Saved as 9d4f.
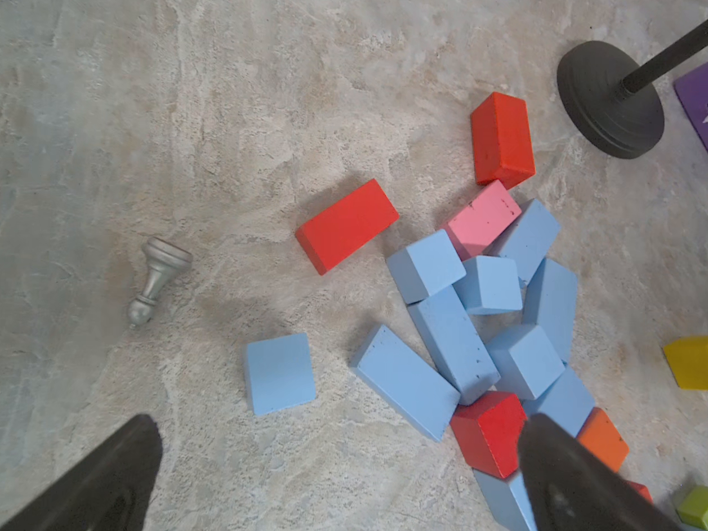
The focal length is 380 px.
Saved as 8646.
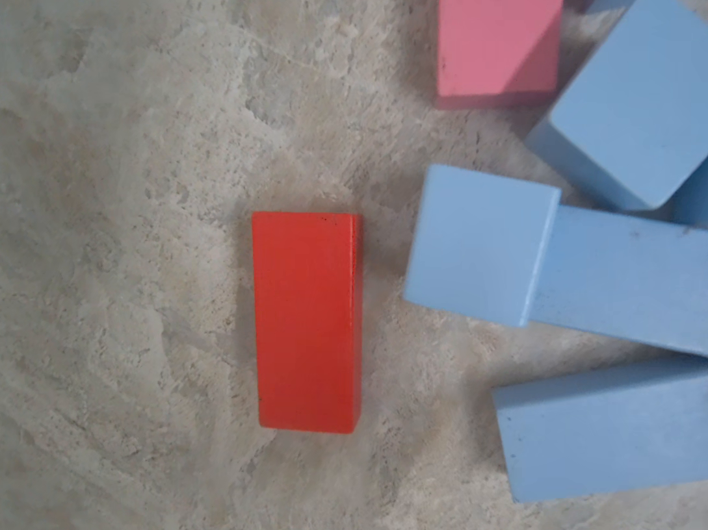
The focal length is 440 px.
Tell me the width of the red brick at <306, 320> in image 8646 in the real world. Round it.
0.03 m.
